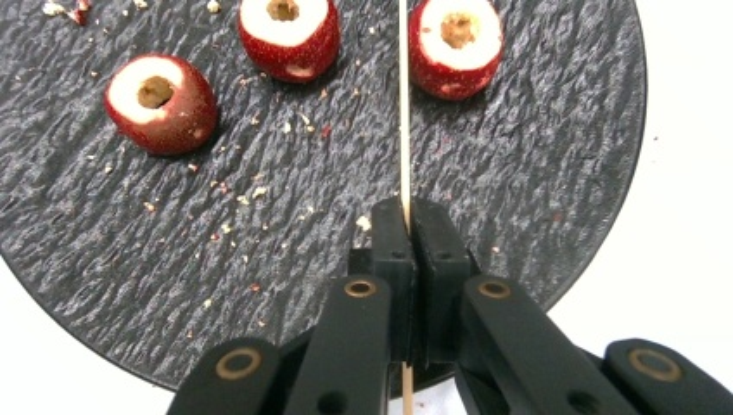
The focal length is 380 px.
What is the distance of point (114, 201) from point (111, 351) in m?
0.04

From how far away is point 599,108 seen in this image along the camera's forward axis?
0.375 feet

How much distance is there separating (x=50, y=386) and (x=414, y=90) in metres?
0.15

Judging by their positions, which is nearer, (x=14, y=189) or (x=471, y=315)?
(x=471, y=315)

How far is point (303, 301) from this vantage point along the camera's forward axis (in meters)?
0.11

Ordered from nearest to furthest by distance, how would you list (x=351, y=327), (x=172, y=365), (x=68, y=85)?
1. (x=351, y=327)
2. (x=172, y=365)
3. (x=68, y=85)

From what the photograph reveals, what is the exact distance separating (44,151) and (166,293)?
0.06 meters

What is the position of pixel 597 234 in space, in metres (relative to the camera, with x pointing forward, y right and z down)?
(0.105, 0.065, 0.007)

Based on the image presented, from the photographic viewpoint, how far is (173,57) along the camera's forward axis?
0.11m

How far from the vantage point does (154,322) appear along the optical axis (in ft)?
0.34

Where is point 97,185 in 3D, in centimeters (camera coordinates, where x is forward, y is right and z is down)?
(11.5, -8.3, -0.7)

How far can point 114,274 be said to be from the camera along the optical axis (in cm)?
10.8

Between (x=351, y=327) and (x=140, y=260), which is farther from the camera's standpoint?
(x=140, y=260)

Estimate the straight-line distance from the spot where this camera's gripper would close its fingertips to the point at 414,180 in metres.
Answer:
0.02

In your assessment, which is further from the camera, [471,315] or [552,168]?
[552,168]

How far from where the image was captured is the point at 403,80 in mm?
125

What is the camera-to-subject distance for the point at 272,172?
0.12m

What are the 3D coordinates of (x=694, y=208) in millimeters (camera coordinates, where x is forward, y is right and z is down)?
(128, 113, 0)

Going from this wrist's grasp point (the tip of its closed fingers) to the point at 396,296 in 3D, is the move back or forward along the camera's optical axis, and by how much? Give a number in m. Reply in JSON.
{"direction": "back", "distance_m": 0.036}

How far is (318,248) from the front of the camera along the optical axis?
0.12m

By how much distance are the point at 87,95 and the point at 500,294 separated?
137mm

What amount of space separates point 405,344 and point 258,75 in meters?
0.10

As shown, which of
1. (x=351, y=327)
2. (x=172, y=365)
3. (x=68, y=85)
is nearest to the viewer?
(x=351, y=327)

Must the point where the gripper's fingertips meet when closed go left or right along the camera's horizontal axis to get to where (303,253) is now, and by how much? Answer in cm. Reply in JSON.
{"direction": "left", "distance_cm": 2.9}

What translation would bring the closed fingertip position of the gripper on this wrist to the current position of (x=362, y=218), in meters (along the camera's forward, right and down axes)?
(0.005, -0.011, -0.004)

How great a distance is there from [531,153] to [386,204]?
4.8cm

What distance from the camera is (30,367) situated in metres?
0.12
